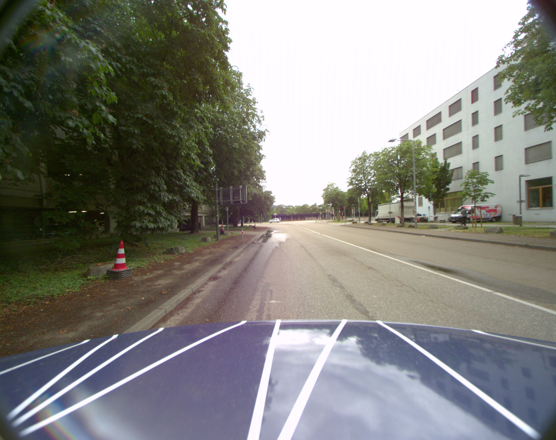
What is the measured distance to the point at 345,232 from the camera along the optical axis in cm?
1995

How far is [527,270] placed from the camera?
18.0 feet

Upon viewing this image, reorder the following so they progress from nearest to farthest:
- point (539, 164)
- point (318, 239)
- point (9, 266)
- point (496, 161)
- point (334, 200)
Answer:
point (9, 266)
point (318, 239)
point (539, 164)
point (496, 161)
point (334, 200)

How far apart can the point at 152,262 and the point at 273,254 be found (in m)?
4.98

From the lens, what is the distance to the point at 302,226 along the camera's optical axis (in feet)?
116

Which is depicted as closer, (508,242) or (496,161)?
(508,242)

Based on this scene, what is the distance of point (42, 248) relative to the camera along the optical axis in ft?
30.3

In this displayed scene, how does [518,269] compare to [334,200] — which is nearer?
[518,269]

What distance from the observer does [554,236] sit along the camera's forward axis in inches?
358

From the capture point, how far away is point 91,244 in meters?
10.6

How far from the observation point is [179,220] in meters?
8.76

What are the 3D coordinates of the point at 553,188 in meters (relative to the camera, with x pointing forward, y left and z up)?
(20.91, -29.39, 3.64)

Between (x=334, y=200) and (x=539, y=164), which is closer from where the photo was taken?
(x=539, y=164)

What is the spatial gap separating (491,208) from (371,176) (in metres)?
15.4

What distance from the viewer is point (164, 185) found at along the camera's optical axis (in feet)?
26.5

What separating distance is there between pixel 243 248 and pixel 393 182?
19.1 metres

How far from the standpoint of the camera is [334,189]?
51786mm

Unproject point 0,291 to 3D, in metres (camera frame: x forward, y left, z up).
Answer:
(4.25, 6.07, -1.50)

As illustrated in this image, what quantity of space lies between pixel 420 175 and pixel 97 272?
26.7 meters

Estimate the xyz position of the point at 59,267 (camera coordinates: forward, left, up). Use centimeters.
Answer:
(595, 668, -137)

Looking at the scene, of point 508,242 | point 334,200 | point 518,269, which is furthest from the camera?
point 334,200

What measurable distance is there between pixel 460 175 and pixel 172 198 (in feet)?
136

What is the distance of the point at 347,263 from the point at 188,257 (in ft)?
22.1
